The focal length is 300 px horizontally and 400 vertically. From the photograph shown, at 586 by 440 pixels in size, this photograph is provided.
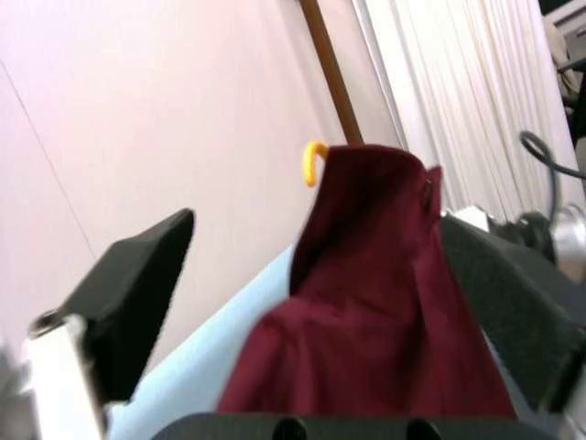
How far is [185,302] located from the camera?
30.47 inches

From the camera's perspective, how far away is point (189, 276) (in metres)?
0.786
